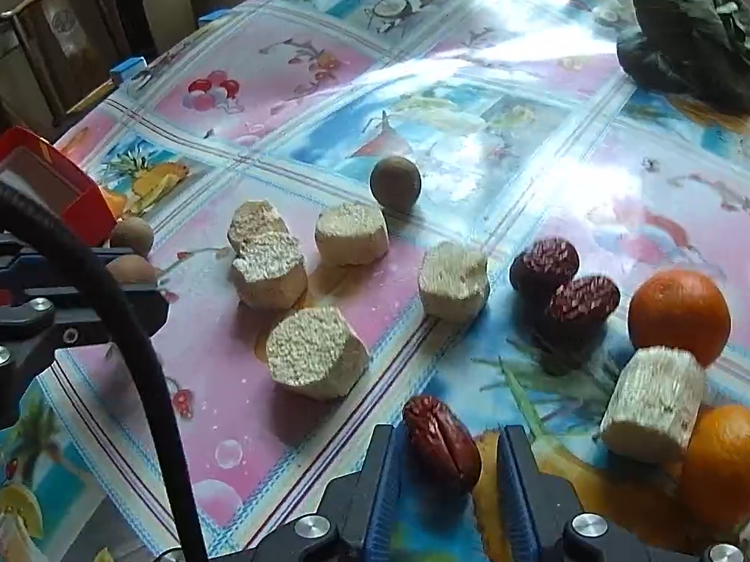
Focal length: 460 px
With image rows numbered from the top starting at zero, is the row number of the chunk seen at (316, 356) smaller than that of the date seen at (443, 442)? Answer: yes
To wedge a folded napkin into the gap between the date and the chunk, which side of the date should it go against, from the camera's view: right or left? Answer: left
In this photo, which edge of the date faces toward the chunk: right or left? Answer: left
